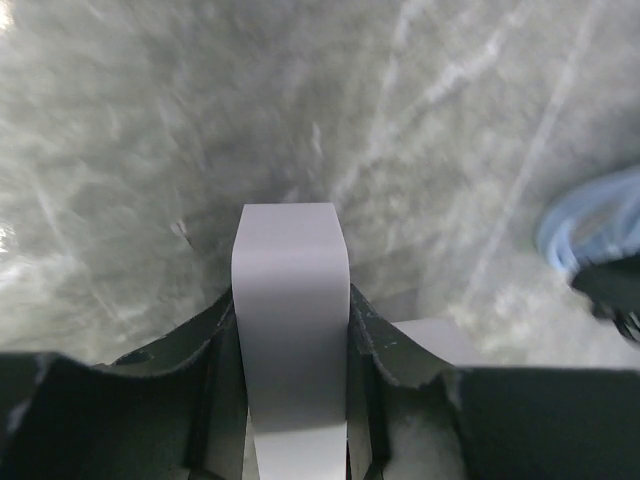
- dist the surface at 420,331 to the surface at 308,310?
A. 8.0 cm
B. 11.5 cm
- A.
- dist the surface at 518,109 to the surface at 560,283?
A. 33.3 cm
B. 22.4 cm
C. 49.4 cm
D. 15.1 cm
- D.
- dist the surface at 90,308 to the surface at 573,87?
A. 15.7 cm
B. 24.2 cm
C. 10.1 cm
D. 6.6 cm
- B.
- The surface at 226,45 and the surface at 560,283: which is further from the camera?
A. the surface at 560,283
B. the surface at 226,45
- A.
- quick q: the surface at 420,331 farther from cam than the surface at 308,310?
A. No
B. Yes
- B.
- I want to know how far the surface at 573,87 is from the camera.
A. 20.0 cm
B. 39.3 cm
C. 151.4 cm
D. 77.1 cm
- A.
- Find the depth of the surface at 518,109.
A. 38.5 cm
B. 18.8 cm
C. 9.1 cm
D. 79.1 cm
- B.
